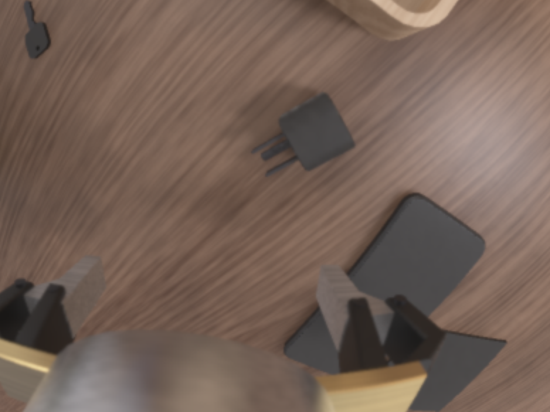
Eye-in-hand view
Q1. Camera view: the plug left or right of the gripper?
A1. right

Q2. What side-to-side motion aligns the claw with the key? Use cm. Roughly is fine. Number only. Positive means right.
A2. -13

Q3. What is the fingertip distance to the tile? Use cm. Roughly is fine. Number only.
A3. 24

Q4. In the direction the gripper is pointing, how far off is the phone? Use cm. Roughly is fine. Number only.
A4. 4

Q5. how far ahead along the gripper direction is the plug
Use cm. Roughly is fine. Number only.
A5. 2

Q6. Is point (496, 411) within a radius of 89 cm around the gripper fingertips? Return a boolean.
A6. true

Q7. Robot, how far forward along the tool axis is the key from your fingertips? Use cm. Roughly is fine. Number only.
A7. 8

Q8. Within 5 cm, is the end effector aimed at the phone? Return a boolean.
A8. false

